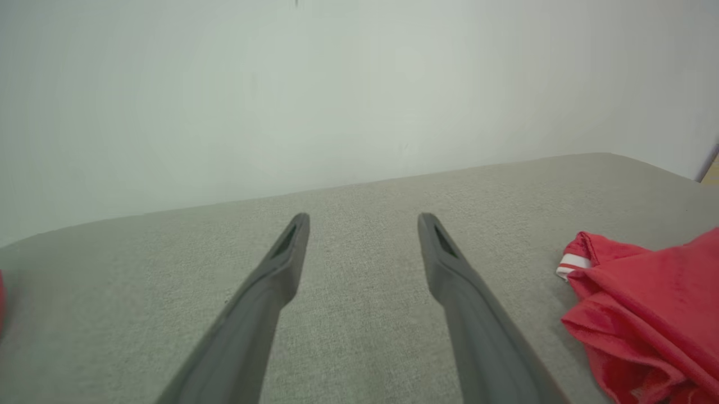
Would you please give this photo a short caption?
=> Gripper facing a pale wall, red fabric nearby
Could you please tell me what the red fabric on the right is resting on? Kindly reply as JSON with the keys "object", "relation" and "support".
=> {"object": "red fabric", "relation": "on", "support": "grey surface"}
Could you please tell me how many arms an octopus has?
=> An octopus has eight arms.
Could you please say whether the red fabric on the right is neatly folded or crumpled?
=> Crumpled
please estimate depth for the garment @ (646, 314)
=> 0.150 metres
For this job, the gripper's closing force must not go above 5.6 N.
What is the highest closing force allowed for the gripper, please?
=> The highest closing force allowed is 5.6 N.
